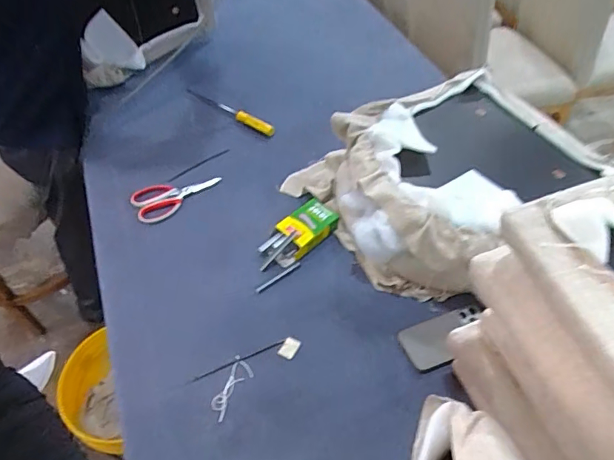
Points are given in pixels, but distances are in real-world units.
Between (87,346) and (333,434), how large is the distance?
86.9 cm

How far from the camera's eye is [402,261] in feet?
2.714

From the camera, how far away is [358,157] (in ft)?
2.880

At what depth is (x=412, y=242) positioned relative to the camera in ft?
2.555

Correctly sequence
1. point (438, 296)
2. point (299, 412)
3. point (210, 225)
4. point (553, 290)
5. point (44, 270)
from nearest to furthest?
1. point (553, 290)
2. point (299, 412)
3. point (438, 296)
4. point (210, 225)
5. point (44, 270)

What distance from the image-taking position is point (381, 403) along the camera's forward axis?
2.372 ft

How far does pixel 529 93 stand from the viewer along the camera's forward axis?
1.714 metres

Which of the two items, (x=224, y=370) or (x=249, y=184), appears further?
(x=249, y=184)

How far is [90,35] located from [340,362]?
0.986 metres

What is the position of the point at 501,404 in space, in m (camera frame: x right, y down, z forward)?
(0.262, 0.236, 0.613)

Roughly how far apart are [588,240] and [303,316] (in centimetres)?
49.8

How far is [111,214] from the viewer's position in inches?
38.13

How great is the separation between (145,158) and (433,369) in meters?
0.790

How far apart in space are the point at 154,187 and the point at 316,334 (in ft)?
1.614

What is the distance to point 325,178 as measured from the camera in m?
1.016

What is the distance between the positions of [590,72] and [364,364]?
1.564m

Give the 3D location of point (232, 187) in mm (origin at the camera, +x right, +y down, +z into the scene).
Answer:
(-170, -98, 1044)

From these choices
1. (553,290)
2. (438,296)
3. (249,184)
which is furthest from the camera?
(249,184)

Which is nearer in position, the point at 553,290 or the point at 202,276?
the point at 553,290

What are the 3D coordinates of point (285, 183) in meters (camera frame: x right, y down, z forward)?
(-0.048, -0.103, 1.016)

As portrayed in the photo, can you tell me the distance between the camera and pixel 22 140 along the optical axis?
1.059 meters

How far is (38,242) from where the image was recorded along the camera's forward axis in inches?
64.63

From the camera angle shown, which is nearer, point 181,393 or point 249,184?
point 181,393
